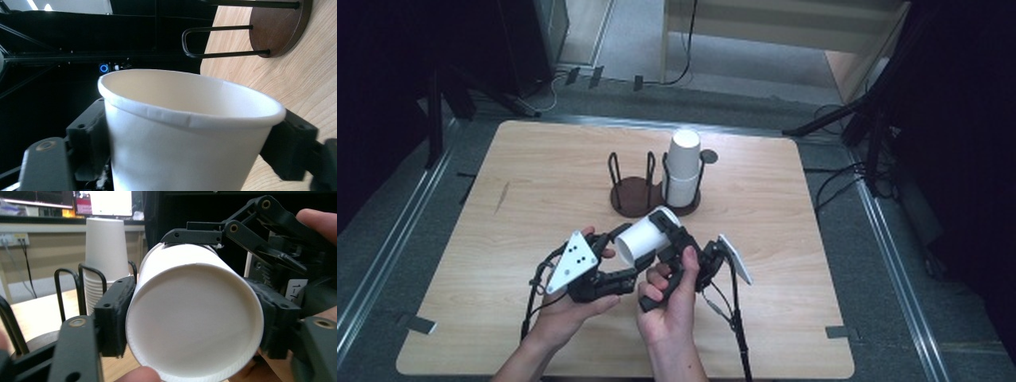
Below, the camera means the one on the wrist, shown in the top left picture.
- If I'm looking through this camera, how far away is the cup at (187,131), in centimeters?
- 5.0 centimeters.
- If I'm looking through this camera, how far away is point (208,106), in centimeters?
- 12.0 centimeters.
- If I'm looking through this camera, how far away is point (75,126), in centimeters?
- 6.6 centimeters.
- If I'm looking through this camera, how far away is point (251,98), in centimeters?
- 9.3 centimeters.
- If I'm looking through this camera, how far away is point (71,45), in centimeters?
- 133.9 centimeters.
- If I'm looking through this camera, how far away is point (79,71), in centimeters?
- 138.0 centimeters.
